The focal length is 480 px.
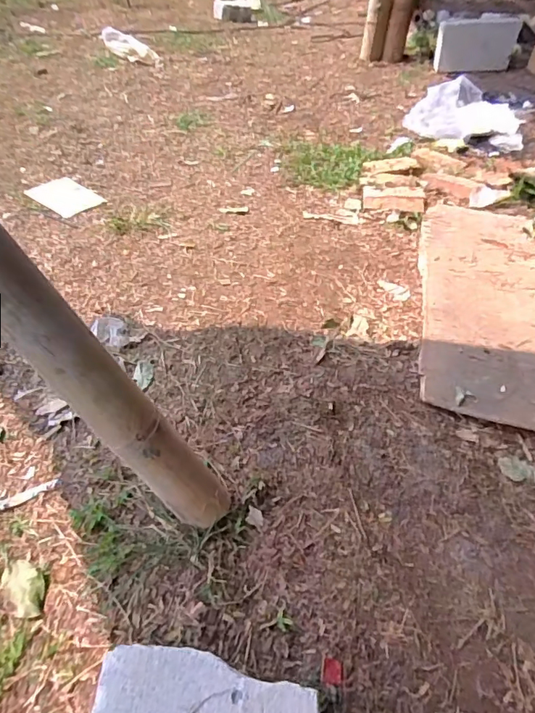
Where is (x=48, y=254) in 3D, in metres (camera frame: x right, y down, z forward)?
(-0.501, -0.233, 1.109)

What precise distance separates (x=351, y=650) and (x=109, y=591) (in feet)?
0.936

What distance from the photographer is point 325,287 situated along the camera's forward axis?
3.307 feet

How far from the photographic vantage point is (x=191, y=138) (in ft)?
5.569

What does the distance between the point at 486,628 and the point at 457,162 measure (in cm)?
136.9

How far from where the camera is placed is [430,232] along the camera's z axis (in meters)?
1.182

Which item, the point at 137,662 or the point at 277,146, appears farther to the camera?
the point at 277,146

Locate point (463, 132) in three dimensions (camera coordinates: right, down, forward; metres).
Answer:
(0.708, -0.810, 1.748)

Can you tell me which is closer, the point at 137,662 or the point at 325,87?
the point at 137,662

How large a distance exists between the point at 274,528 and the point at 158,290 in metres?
0.575

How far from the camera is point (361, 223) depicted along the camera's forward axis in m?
1.218

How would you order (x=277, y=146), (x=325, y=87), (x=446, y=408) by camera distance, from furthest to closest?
1. (x=325, y=87)
2. (x=277, y=146)
3. (x=446, y=408)

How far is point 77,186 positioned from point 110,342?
30.48 inches

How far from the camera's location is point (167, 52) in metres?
2.405

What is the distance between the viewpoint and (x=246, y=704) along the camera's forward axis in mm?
421

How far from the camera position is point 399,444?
2.355 ft

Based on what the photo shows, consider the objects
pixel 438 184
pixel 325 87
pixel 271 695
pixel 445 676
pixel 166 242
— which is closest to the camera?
pixel 271 695

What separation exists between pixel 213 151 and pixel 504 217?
0.933 m

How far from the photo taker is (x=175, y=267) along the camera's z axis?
106.3 cm

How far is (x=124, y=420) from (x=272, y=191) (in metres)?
1.037

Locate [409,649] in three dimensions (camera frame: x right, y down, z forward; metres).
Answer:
(0.157, 0.325, 0.537)

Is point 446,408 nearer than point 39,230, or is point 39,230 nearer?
point 446,408

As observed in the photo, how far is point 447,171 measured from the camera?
1457 mm
